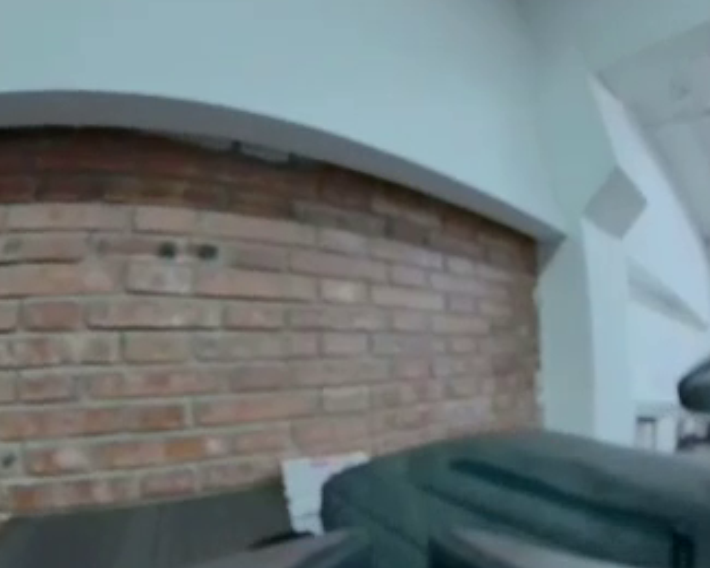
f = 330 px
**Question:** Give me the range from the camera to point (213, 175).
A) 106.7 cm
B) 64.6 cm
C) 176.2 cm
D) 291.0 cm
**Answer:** B

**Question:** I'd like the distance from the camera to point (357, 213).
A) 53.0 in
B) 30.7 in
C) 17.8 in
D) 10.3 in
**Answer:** B

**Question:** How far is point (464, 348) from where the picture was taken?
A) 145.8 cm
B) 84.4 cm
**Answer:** B

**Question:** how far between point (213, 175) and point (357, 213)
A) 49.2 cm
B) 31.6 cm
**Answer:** B

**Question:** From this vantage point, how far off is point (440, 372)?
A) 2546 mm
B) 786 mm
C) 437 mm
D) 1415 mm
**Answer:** B

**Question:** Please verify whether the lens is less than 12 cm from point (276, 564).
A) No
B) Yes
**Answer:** B

